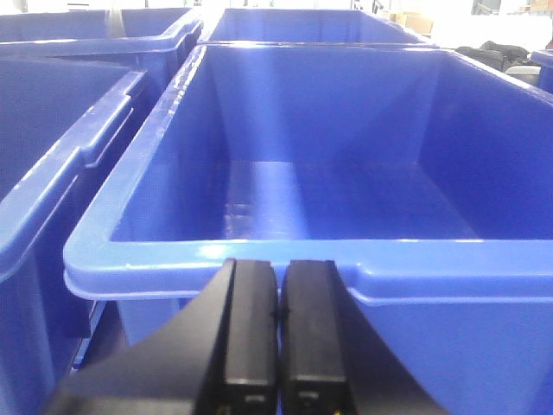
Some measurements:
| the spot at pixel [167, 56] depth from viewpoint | 478 millimeters |
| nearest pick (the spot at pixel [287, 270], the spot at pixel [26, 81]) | the spot at pixel [287, 270] |
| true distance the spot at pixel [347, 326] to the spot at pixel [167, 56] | 447 millimeters |
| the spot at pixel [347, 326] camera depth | 86 millimeters |
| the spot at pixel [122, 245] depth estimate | 168 millimeters |
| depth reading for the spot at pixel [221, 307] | 90 millimeters |
